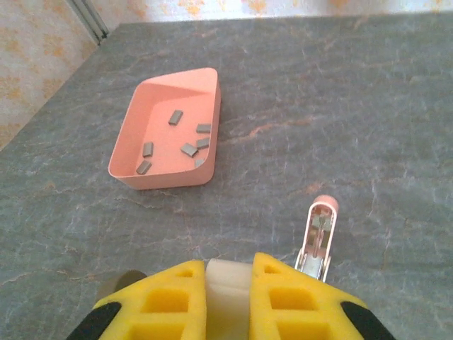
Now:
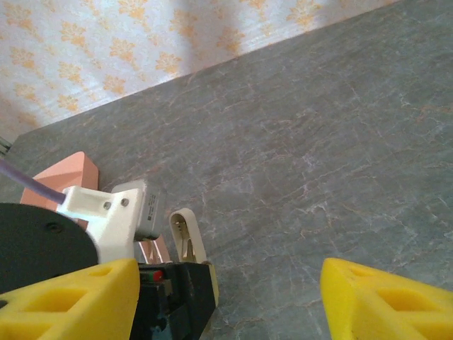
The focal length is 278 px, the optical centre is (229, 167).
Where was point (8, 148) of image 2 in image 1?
[104, 34]
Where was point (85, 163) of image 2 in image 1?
[216, 86]
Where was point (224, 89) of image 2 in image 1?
[412, 51]
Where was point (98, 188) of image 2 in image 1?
[220, 119]
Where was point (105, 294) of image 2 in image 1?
on the gripper
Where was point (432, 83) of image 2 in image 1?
out of view
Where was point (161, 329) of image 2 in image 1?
moved
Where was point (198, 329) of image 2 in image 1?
moved
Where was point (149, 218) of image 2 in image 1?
moved
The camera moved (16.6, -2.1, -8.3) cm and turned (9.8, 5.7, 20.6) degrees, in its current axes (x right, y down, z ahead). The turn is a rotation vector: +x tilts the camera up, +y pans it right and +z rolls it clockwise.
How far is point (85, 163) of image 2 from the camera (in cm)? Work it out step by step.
Match in image 1: (216, 86)
Lens distortion: small
Without the rotation = (216, 86) rotated by (-9.8, -5.7, -20.6) degrees = (170, 148)
Parallax in x = 170 - 85 = 85 px
Pixels from centre = 170 - 229 = -59 px
Depth = (focal length × move right - pixels from centre × move ahead) / parallax = (278 × 16.6 - (-59) × (-8.3)) / 85 = (4614.8 - 489.7) / 85 = 4125.1 / 85 = 48.5 cm
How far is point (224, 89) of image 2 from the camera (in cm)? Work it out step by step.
Match in image 1: (412, 51)
Lens distortion: small
Without the rotation = (412, 51) rotated by (-9.8, -5.7, -20.6) degrees = (327, 62)
Parallax in x = 327 - 224 = 103 px
Pixels from centre = 327 - 229 = 98 px
Depth = (focal length × move right - pixels from centre × move ahead) / parallax = (278 × 16.6 - 98 × (-8.3)) / 103 = (4614.8 - (-813.4)) / 103 = 5428.2 / 103 = 52.7 cm
